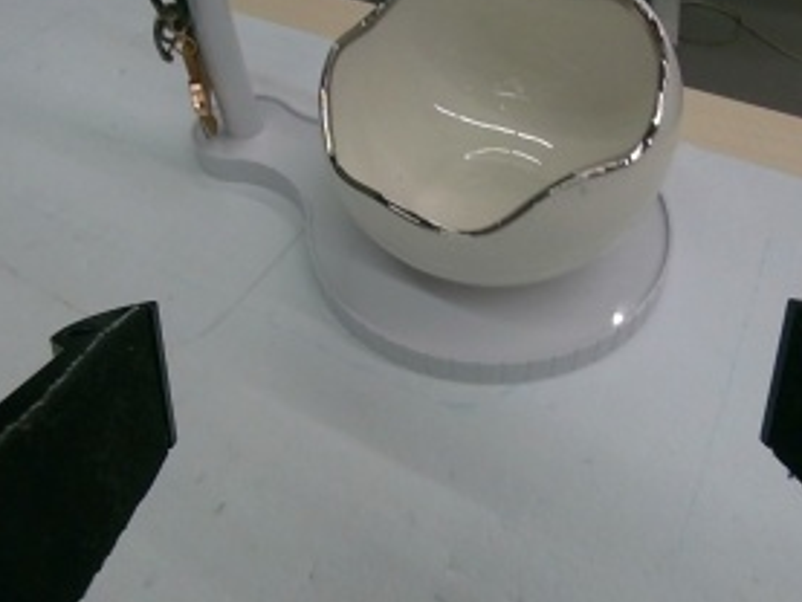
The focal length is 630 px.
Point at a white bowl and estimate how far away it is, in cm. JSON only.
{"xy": [499, 96], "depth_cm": 28.3}
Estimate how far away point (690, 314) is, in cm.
27.0
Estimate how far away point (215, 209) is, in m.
0.32
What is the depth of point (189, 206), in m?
0.33
